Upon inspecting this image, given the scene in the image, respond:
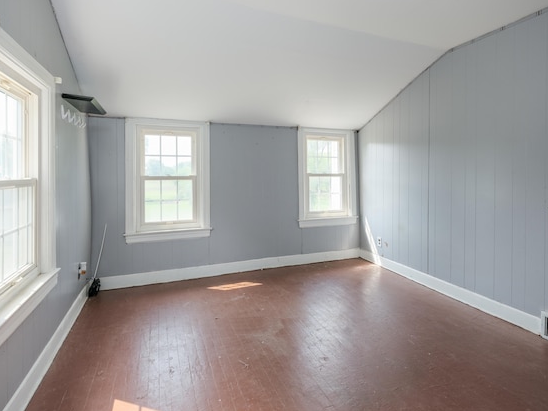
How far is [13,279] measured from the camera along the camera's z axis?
1.98 meters

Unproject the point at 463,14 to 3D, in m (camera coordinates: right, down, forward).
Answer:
(1.61, -1.62, 2.73)

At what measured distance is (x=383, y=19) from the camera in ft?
9.22

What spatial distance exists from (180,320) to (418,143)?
11.0 ft

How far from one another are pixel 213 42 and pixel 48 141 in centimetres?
159

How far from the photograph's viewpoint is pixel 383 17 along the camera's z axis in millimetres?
2780

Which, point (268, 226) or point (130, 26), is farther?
point (268, 226)

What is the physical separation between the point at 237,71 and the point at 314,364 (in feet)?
9.35

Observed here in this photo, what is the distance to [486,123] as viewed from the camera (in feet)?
10.1

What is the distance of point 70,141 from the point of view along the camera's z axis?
3.01 meters

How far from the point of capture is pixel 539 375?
211 centimetres

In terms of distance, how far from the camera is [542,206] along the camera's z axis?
104 inches

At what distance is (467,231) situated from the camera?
11.0 ft

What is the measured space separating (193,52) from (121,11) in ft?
2.18

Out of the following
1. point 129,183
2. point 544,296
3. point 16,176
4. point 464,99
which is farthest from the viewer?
point 129,183

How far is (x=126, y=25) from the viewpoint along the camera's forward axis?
2712 millimetres

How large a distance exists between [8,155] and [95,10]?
1.33 metres

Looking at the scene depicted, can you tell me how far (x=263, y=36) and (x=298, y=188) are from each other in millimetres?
2424

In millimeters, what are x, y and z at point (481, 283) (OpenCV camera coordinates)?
(2086, 783, 3213)

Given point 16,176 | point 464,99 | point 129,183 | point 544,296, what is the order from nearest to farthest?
point 16,176 → point 544,296 → point 464,99 → point 129,183

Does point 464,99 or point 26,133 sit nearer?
point 26,133

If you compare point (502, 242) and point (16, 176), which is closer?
point (16, 176)

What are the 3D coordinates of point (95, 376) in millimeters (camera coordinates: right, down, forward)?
(-1180, 1135, 2213)
